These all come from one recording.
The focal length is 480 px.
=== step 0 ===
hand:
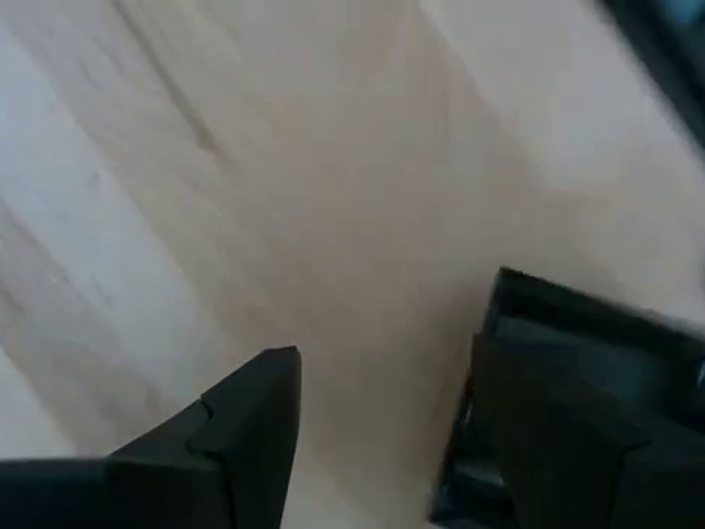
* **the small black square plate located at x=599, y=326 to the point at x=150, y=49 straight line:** 14cm
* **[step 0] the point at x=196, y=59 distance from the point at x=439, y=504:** 13cm
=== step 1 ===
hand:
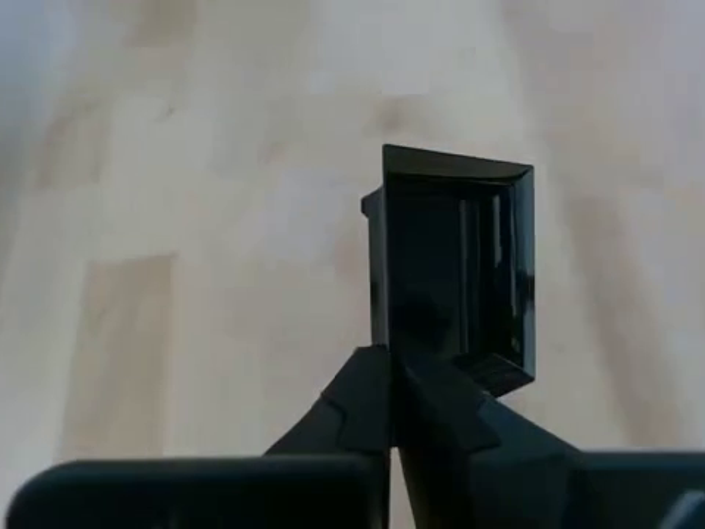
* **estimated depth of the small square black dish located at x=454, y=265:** 13cm
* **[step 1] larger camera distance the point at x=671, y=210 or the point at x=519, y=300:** the point at x=671, y=210
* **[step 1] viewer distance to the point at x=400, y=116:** 26cm
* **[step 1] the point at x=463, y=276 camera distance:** 13cm
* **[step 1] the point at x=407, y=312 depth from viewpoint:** 12cm
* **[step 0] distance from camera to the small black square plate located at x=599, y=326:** 13cm
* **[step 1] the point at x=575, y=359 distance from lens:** 20cm
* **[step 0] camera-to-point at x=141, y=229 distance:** 12cm
